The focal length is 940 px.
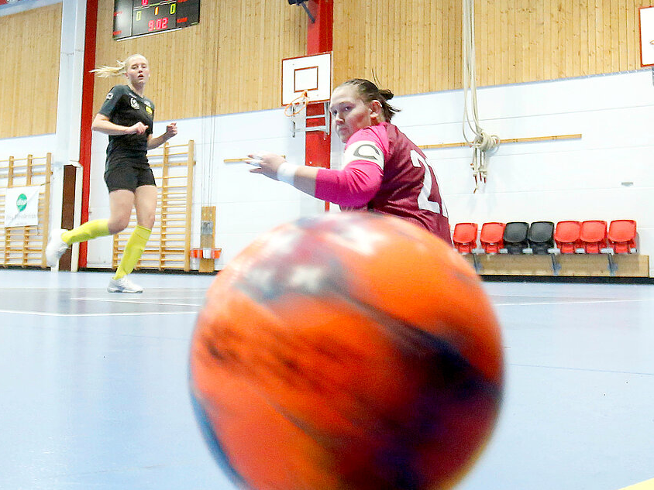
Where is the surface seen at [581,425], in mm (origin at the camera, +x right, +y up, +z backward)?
(540, -384, -2054)

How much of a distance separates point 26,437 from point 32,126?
1893 centimetres

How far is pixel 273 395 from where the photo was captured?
1087 mm

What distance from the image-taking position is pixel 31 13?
64.8 feet

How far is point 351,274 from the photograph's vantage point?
3.74 feet

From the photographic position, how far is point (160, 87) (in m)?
18.2

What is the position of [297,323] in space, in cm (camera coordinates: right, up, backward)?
(-3, -9, -110)

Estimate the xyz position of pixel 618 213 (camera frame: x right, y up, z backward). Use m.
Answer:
(4.04, 0.45, -13.36)

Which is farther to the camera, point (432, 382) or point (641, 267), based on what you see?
point (641, 267)

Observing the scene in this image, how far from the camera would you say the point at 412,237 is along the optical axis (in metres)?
1.26

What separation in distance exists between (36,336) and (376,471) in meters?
3.01

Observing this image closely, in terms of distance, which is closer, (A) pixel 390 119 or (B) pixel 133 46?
(A) pixel 390 119

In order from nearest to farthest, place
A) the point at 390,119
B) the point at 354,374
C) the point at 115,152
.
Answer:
the point at 354,374, the point at 390,119, the point at 115,152

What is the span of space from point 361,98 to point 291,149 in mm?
12533

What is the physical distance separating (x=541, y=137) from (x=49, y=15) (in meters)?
11.1

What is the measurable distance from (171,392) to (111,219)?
5083 millimetres

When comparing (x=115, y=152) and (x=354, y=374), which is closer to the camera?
(x=354, y=374)

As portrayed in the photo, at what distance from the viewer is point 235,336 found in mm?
1148

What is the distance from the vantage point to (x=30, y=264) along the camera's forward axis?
1953 cm

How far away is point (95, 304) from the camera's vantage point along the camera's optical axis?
632cm

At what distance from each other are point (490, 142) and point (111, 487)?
13.2 metres

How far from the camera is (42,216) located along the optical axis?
1928 centimetres

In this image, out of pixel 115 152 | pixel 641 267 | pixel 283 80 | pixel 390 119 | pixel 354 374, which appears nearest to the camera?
pixel 354 374
